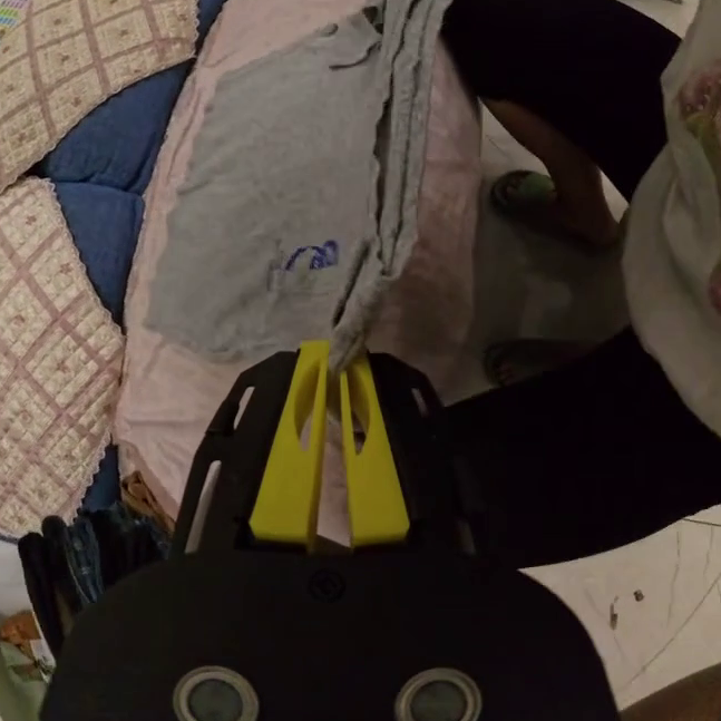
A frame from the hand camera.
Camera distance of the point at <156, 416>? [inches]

26.1 in

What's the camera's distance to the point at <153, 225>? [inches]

27.7 in

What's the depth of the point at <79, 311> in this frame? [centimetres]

67.1 cm

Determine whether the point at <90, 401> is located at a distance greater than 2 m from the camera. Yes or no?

no

